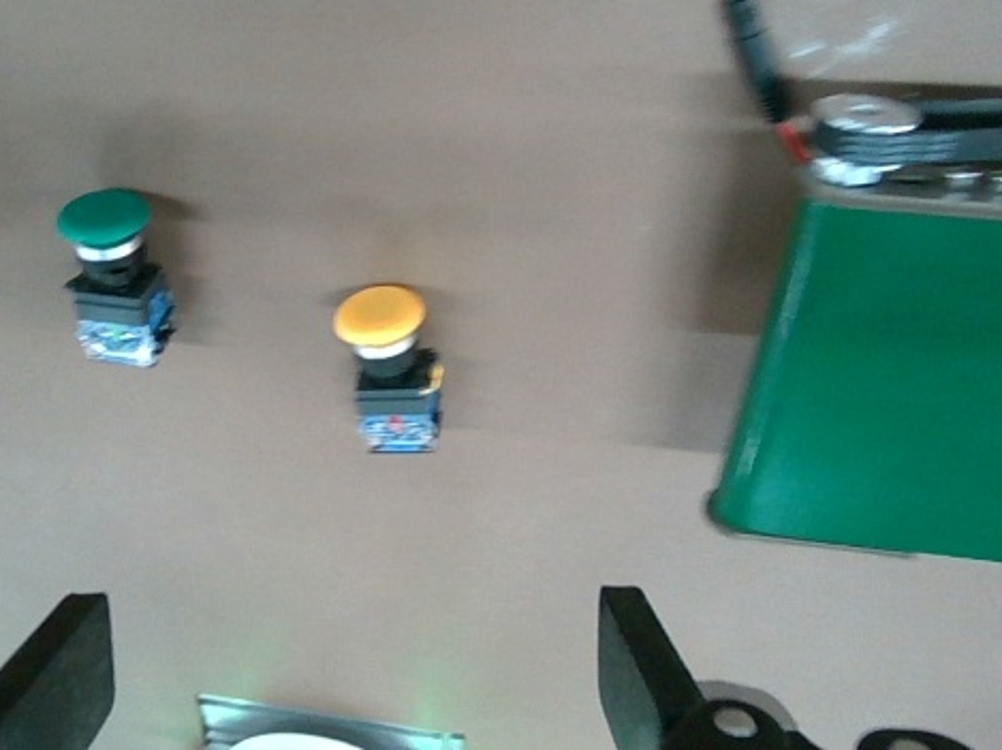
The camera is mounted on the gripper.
From the green button seen at (99, 221), in which camera directions and by how much does the black connector seen at (755, 52) lie? Left/right, up/down, forward/back please. Report lengths in centimetres. Use signs: + is right and down and forward. Format: JSON
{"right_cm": 25.8, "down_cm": -5.6, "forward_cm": -5.6}
Does the green button measure more than 4.8 cm in width? Format: JSON
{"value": false}
